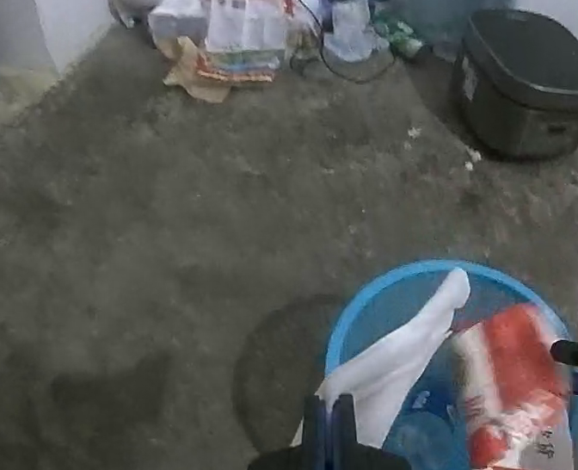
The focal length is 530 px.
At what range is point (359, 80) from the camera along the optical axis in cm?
105.9

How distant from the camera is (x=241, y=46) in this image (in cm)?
102.8

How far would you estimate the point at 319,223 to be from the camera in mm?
826

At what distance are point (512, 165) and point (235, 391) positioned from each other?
2.100ft

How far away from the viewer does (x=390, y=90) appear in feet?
3.415

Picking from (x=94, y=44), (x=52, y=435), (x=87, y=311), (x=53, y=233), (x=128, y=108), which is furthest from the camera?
(x=94, y=44)

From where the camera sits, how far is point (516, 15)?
2.939ft

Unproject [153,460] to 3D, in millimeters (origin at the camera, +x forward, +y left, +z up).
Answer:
(601, 174, -276)

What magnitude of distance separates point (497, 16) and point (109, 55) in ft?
2.778

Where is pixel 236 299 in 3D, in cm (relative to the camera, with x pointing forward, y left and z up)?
(74.0, 7.5, -9.1)

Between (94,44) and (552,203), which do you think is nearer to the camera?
(552,203)

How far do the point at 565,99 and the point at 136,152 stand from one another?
2.472 ft

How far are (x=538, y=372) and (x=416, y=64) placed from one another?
3.009 ft

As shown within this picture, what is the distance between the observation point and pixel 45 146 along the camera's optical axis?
952 mm

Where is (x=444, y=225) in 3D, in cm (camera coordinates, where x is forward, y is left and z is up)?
(82.3, -24.8, 1.7)

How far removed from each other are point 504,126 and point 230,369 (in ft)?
2.006

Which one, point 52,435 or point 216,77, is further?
point 216,77

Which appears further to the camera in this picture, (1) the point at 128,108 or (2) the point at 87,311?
(1) the point at 128,108

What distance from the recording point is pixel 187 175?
0.891 m

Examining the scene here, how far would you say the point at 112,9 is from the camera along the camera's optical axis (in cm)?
120.0

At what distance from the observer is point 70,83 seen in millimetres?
1078

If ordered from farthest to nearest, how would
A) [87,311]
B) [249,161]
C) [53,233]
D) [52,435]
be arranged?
[249,161] → [53,233] → [87,311] → [52,435]

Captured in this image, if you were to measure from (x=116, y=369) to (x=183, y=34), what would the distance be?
2.376 feet
